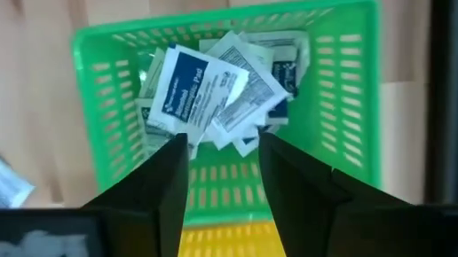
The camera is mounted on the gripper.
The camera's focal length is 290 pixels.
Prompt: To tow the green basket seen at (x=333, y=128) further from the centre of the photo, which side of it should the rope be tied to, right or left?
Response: right

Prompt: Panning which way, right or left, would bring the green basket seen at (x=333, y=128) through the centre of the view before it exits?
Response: right

